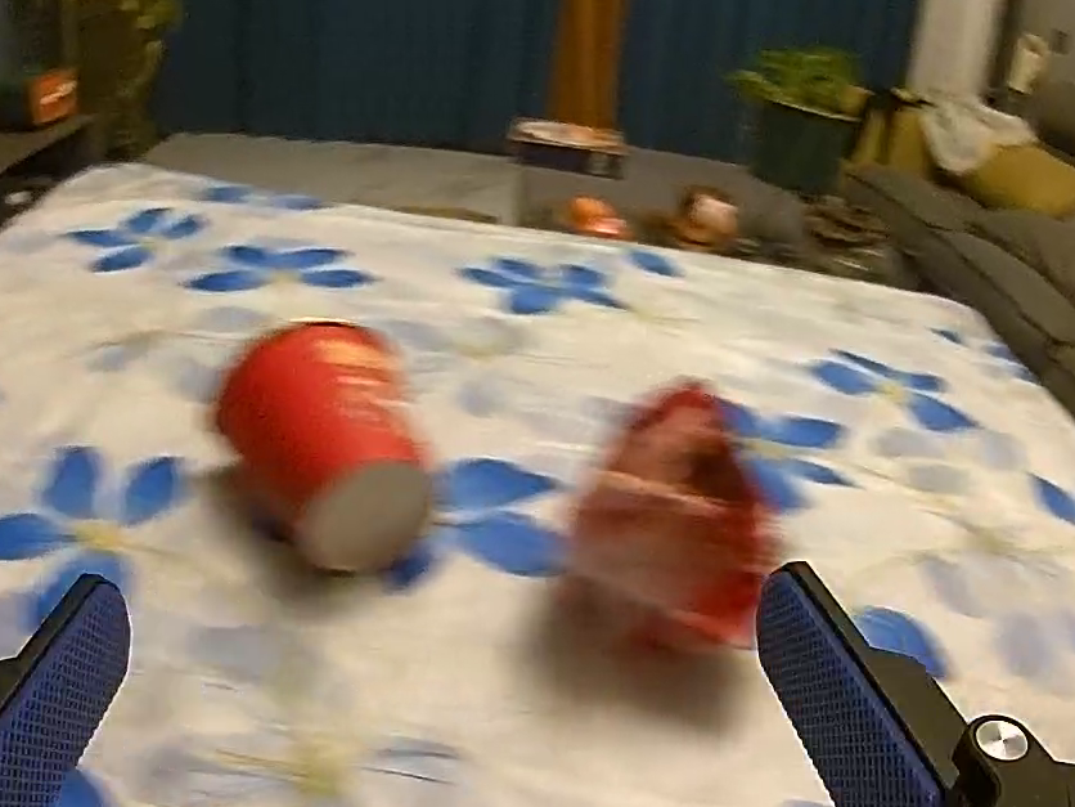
Q1. In the picture, is the red wrapper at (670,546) further left or further right than the paper cup?
A1. right

Q2. Tell me whether the red wrapper needs to go down or up in the image to reach the paper cup.
A2. up

